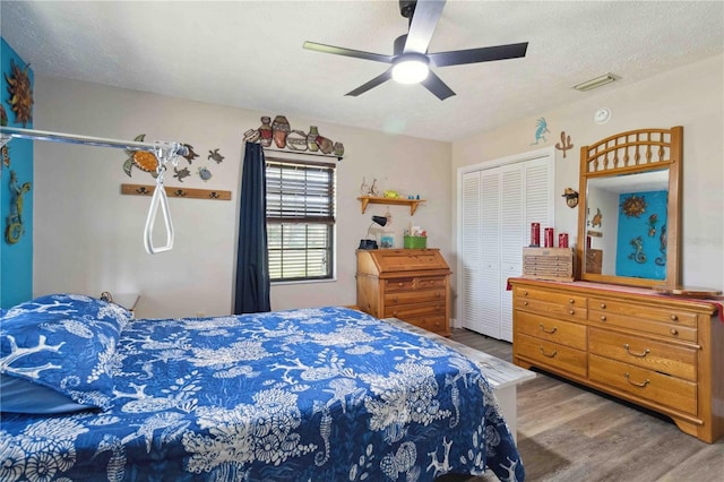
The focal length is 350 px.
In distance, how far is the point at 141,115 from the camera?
10.1ft

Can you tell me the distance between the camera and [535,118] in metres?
3.64

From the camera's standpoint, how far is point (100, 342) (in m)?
1.44

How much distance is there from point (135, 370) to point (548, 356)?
300cm

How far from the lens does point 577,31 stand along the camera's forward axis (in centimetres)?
214

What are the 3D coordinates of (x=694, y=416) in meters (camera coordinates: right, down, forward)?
(2.03, 1.08, 2.13)

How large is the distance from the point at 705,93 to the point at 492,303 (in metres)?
2.61

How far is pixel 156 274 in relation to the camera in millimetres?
3139

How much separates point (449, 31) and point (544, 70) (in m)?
1.00

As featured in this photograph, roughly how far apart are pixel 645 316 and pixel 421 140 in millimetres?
2997

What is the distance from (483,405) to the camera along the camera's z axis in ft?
5.14

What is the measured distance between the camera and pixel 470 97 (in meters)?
3.16

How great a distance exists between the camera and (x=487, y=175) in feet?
13.8

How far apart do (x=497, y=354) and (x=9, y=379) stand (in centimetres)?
361

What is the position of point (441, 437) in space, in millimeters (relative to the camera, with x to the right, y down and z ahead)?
(334, 822, 1458)

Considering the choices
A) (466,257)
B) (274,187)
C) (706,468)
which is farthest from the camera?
(466,257)

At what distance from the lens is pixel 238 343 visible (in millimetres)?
1868

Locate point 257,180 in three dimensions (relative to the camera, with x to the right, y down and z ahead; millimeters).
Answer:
(-1027, -594, 3416)

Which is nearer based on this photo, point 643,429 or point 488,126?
point 643,429

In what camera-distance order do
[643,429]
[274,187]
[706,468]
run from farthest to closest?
[274,187], [643,429], [706,468]

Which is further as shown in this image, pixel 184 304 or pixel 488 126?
pixel 488 126

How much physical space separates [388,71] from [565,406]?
261 centimetres

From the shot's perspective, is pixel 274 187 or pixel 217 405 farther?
pixel 274 187
